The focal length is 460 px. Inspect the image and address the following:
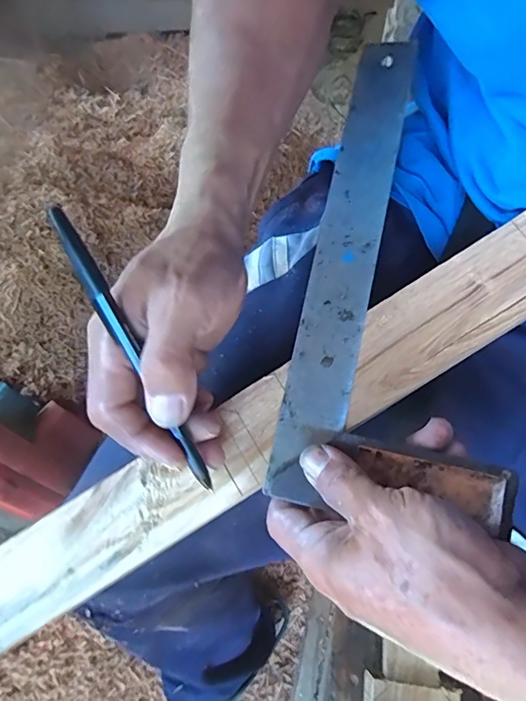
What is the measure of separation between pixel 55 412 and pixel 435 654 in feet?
1.561

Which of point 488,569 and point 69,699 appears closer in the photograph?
point 488,569

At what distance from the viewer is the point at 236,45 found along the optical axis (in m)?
0.260

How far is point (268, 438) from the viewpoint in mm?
257

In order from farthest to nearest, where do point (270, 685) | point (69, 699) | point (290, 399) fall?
point (270, 685) > point (69, 699) > point (290, 399)

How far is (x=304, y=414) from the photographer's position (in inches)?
10.09

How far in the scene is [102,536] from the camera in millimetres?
259

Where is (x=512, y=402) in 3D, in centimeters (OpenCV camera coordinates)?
(17.1, 3.6, 31.8)

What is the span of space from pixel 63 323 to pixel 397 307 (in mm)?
467

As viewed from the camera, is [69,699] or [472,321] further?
[69,699]

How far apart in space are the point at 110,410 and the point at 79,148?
0.714 metres

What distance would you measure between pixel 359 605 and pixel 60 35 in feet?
4.559

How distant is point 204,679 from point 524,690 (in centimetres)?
47.5

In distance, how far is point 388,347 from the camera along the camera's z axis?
259mm

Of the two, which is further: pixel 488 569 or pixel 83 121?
pixel 83 121

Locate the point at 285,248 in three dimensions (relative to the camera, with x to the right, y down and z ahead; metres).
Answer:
(0.016, -0.074, 0.335)

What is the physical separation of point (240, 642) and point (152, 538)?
0.340m

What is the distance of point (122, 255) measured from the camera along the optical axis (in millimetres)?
675

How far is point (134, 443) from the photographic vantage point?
21.6cm

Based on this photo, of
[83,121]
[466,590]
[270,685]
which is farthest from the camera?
[83,121]

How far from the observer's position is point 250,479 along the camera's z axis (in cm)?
25.3

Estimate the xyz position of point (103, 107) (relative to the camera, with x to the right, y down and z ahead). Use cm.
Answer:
(-33.8, -51.5, 98.0)

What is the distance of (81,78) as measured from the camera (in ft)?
3.641
